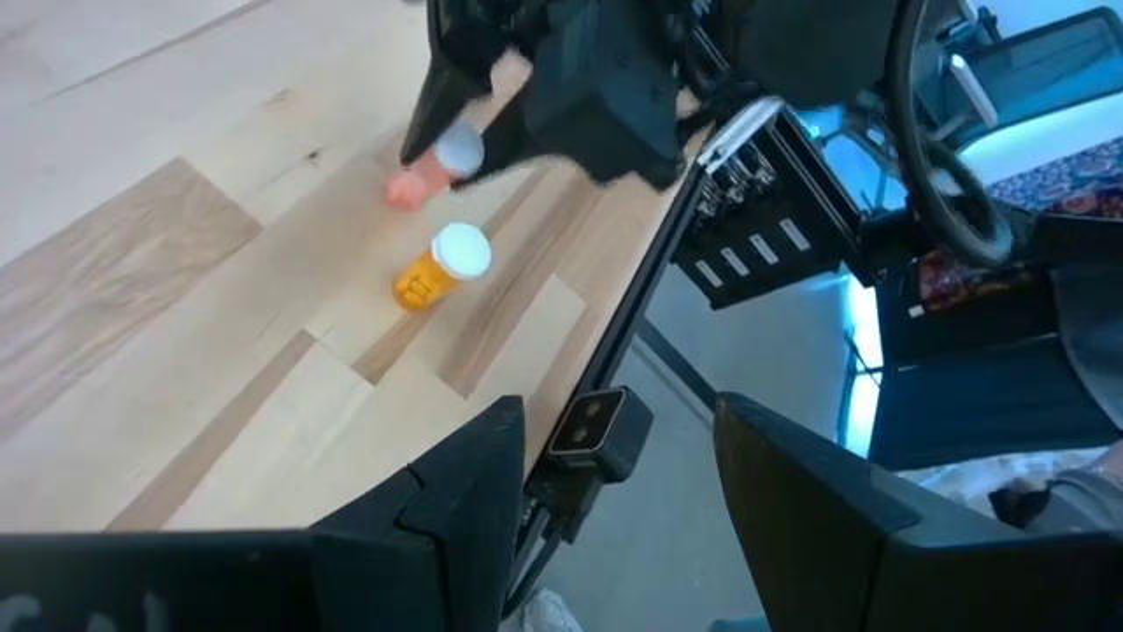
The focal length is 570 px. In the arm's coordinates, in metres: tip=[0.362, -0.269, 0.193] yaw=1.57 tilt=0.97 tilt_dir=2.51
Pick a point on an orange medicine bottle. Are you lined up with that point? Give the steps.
Orange medicine bottle: at (453, 262)
Where the gripper would land, going straight down: (304, 491)
Offset right in the image ≈ 0.029 m
Offset up in the image ≈ 0.096 m
Image right, in the arm's axes = (cos(yaw), sin(yaw)) = (cos(1.57), sin(1.57)) = (0.001, 1.000)
Image up, in the arm's axes = (-sin(yaw), cos(yaw)) = (-1.000, 0.001)
Move = offset right × image right + offset up × image up = 0.029 × (0.001, 1.000) + 0.096 × (-1.000, 0.001) = (-0.096, 0.029) m
New position = tip + move = (0.362, -0.269) + (-0.096, 0.029) = (0.266, -0.240) m
Length of the move = √((-0.096)² + 0.029²) = 0.100 m
Lined up (within 0.02 m)? 0.100 ≥ 0.02, so no
